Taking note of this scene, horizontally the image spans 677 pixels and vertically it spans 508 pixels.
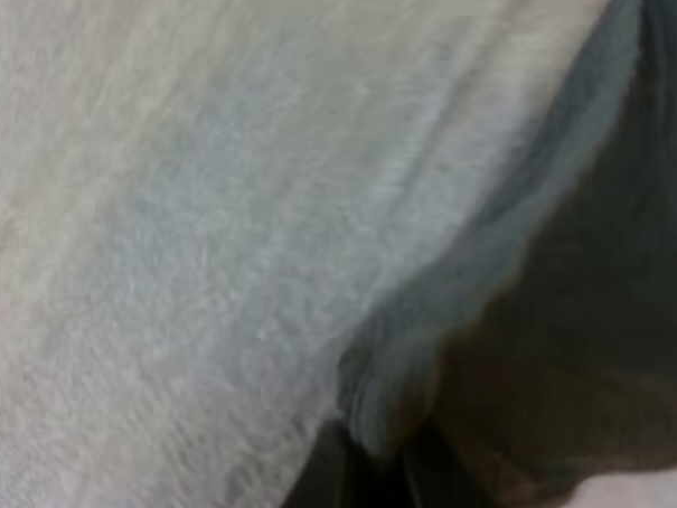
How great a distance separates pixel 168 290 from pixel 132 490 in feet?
0.335

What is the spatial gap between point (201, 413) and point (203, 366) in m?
0.024

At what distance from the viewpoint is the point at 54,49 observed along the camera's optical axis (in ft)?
1.333

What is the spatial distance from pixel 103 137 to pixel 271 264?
0.421 feet

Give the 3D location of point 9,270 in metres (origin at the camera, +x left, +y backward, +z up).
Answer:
(0.184, -0.386, -0.009)

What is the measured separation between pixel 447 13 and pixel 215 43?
0.428 feet

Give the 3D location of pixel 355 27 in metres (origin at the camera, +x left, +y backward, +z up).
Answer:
(-0.009, -0.373, 0.123)

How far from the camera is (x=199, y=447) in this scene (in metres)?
0.344

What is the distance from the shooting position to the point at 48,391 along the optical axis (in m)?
0.366

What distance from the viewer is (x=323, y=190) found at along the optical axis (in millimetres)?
359

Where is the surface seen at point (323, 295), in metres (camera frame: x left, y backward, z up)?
(0.007, -0.348, -0.021)

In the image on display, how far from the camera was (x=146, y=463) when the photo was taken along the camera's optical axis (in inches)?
13.68

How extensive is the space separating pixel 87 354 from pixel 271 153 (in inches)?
5.69

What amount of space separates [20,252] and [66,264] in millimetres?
30

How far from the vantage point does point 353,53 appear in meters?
0.371

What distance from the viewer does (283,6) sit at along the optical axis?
386mm

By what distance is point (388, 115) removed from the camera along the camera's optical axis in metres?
0.360

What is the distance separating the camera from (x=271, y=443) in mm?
338
